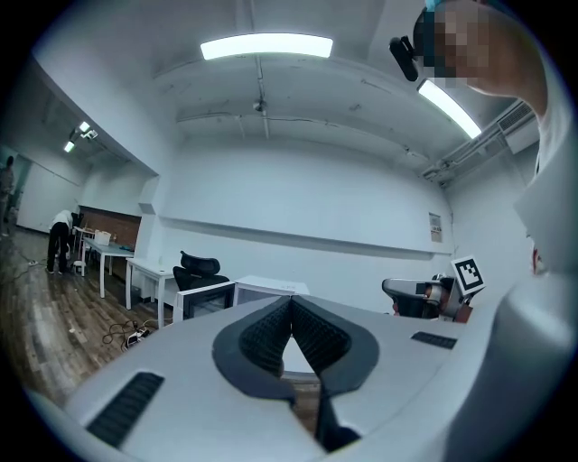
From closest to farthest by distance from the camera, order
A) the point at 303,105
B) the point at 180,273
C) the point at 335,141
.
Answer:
the point at 180,273
the point at 303,105
the point at 335,141

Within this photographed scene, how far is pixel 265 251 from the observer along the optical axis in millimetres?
1849

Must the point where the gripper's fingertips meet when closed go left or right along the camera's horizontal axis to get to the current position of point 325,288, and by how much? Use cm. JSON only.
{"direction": "right", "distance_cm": 49.0}

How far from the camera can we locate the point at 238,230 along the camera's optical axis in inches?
74.50

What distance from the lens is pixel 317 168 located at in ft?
6.448

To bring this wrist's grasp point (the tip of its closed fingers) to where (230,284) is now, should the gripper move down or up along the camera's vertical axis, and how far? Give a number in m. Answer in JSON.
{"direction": "down", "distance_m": 0.231}

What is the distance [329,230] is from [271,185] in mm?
1030

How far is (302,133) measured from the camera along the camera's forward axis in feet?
6.422

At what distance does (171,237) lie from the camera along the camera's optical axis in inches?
72.08

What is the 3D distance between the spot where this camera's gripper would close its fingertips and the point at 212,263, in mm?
1074

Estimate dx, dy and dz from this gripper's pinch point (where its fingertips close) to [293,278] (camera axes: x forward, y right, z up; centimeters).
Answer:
(167.8, 5.4, -59.5)

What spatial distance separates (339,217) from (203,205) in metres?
1.969

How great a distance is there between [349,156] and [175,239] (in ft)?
10.441

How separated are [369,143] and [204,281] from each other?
2.912 metres

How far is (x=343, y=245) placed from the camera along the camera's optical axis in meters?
1.882

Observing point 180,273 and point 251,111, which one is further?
point 251,111

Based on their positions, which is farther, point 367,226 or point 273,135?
point 273,135

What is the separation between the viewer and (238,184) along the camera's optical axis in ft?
6.180

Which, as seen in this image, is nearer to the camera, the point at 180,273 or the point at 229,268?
the point at 180,273

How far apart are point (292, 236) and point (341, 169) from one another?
1.331 metres

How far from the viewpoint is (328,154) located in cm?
202.4

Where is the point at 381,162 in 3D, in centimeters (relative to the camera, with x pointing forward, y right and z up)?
(204.3, 166.8, 123.5)

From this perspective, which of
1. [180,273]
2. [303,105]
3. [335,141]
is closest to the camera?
[180,273]

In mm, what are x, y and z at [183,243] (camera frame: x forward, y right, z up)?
(1824, -1659, -195)

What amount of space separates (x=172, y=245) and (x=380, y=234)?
3247 millimetres

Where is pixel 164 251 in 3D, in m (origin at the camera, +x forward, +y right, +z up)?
(1.787, -2.070, -0.342)

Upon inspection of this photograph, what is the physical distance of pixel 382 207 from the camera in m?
1.863
